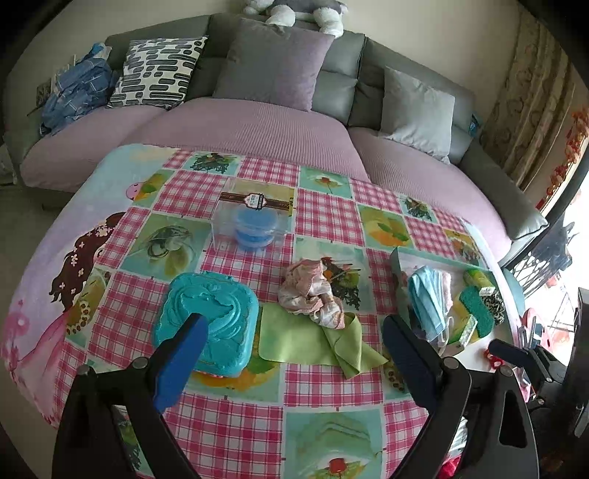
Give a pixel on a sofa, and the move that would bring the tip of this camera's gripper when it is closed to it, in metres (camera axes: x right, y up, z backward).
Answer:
(258, 122), offset (-0.111, 0.448, -0.488)

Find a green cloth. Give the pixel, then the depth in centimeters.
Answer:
(306, 343), 24.9 centimeters

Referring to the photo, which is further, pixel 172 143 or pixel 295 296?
pixel 172 143

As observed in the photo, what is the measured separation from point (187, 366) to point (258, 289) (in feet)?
0.67

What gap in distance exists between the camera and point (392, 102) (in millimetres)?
755

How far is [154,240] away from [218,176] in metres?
0.18

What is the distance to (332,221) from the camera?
39.5 cm

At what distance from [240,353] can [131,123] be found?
0.86 metres

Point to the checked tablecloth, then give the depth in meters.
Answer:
(236, 442), 0.162 meters

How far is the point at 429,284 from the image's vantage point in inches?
9.79

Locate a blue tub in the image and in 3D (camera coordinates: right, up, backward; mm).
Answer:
(254, 221), at (-50, 41, -283)

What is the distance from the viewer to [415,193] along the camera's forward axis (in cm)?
57.0

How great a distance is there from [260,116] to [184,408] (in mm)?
783

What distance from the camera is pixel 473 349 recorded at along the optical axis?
27.4cm

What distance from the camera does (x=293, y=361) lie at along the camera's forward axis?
0.774ft

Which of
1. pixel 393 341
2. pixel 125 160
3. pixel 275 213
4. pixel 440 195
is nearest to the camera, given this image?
pixel 393 341

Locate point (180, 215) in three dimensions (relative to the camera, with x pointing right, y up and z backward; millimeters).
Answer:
(-184, 61, -330)

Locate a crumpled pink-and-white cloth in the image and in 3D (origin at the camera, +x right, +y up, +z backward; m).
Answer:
(313,295), at (0.023, -0.048, -0.259)

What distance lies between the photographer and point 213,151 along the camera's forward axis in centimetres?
48.1

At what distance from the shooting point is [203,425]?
16.7cm

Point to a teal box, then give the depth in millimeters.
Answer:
(230, 331), 160 millimeters

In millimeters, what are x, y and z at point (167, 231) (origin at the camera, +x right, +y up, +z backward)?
(-192, 33, -305)

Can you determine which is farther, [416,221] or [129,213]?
[416,221]
